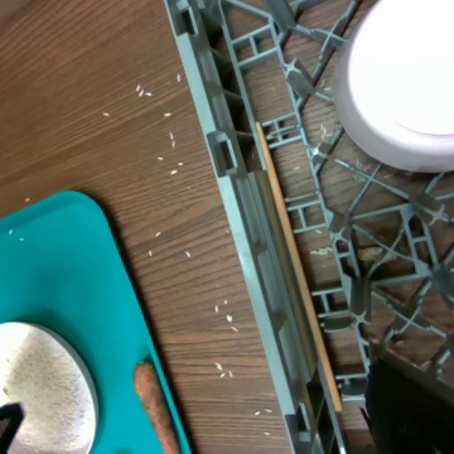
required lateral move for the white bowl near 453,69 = right
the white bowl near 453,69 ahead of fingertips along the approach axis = 5.9 in
